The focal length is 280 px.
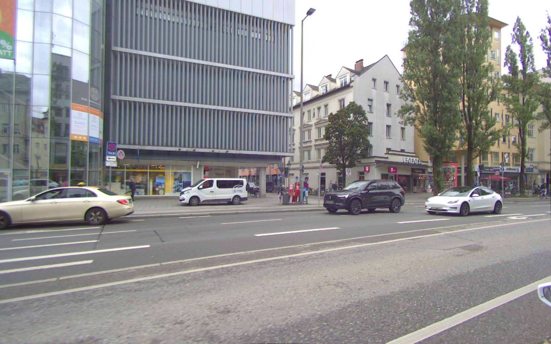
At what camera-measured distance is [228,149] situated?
2707 centimetres

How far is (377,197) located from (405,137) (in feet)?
114

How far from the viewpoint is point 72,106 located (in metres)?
18.1

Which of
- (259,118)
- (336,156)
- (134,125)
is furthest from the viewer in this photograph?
(336,156)

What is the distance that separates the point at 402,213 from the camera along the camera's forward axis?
13.9 m

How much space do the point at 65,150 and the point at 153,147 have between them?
7.34 m

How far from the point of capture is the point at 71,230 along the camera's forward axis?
938 centimetres

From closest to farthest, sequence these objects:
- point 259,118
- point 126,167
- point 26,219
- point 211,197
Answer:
1. point 26,219
2. point 211,197
3. point 259,118
4. point 126,167

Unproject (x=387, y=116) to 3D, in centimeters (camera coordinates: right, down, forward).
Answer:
(1678, -845, 4308)

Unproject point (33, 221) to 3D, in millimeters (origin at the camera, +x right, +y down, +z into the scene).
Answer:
(-8681, 1610, 10038)

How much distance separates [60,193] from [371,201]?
44.9 feet

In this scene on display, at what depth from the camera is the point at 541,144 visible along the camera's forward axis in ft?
150

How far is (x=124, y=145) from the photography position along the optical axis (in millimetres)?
23834

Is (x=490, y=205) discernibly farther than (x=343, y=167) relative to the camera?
No

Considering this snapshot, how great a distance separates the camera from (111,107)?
2396cm

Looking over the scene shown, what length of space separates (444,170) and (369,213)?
22608 mm

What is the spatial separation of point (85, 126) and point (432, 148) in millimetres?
30212

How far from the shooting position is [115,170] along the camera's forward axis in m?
30.7

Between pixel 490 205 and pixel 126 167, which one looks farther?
pixel 126 167

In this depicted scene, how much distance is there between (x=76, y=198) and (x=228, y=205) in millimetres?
9279

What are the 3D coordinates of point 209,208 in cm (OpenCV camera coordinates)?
(-390, 189, 1607)

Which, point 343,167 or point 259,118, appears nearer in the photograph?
point 259,118

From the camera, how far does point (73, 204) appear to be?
10.5 m
